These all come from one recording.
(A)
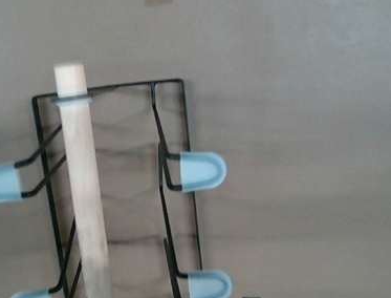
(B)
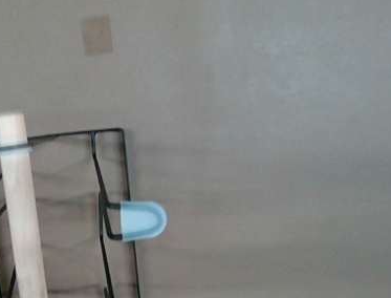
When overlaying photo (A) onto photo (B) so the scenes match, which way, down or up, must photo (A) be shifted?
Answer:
down
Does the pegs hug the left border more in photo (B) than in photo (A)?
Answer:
yes
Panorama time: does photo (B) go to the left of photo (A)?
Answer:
no
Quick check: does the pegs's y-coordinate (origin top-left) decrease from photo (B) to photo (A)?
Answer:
yes
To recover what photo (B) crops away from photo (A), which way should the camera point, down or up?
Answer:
down
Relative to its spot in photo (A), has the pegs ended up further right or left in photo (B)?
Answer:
left
